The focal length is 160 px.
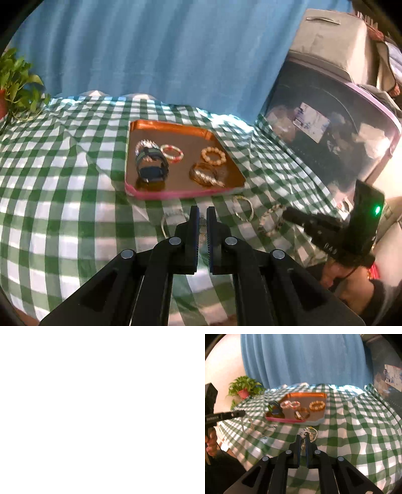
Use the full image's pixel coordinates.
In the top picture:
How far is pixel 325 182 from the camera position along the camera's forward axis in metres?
0.455

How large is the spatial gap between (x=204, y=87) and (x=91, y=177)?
0.495 m

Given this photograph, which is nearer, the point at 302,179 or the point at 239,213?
the point at 239,213

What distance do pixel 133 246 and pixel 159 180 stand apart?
128 mm

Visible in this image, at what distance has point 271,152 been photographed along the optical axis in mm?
580

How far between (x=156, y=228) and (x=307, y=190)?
49.5 centimetres

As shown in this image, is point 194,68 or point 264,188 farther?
point 194,68

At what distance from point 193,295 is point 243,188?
232 millimetres

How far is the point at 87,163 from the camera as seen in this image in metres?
0.237

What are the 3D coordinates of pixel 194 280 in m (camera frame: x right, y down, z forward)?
(-0.009, 0.147, 0.166)

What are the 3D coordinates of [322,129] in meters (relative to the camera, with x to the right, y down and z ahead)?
(0.462, -0.155, 0.445)

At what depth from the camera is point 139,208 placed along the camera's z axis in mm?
219

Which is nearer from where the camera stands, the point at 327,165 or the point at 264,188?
the point at 264,188

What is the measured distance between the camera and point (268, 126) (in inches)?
27.24

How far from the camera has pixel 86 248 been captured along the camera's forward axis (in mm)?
141

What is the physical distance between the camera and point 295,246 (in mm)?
249

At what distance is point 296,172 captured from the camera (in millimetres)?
529
